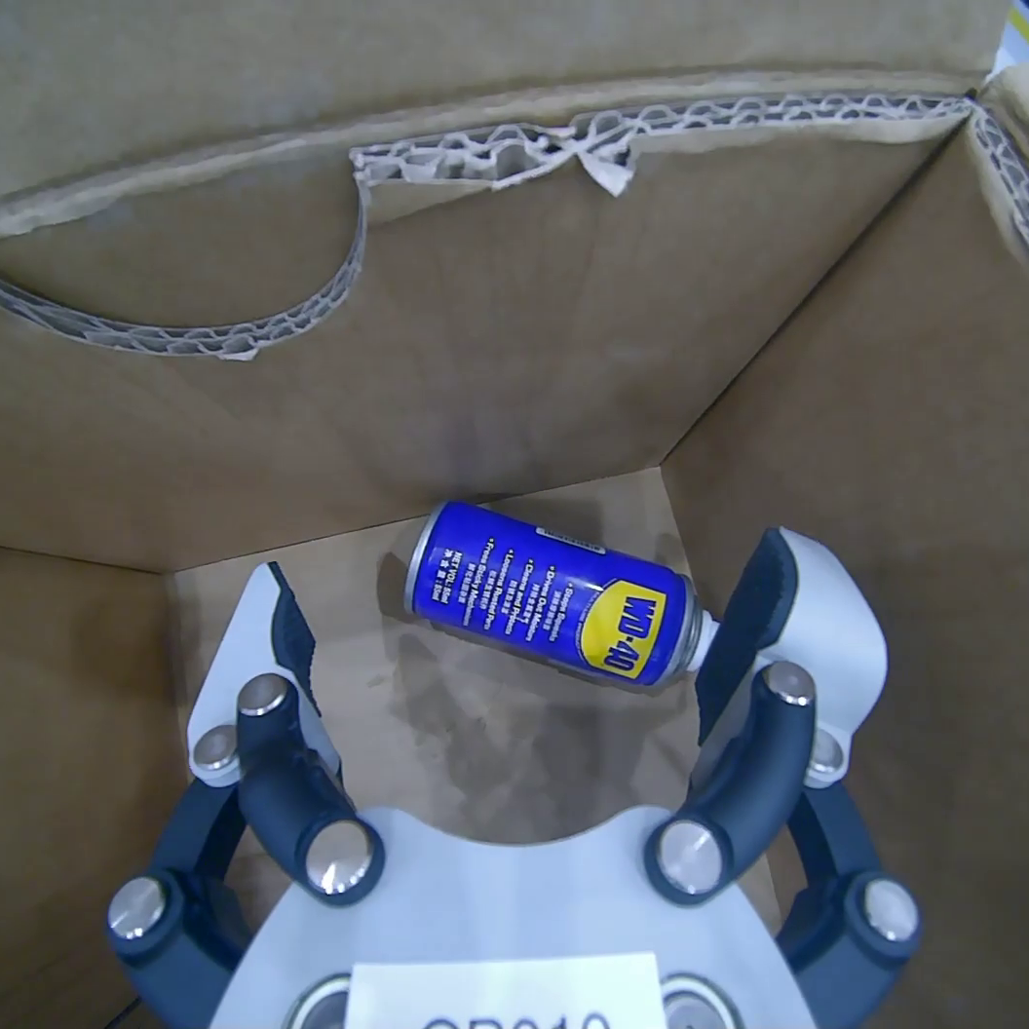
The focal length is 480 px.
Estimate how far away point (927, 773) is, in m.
0.107
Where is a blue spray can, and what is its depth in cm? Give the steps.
Pixel: (552, 610)
Endpoints: (533, 659), (571, 541)
Apparent size = sqrt((571 - 533)^2 + (659 - 541)^2) = 124 px
True size ≈ 4.1 cm
Distance from the camera = focal length * true size / apparent size = 480 * 4.1 / 124 = 15.9 cm
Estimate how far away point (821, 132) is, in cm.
6.6
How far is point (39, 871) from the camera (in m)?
0.115
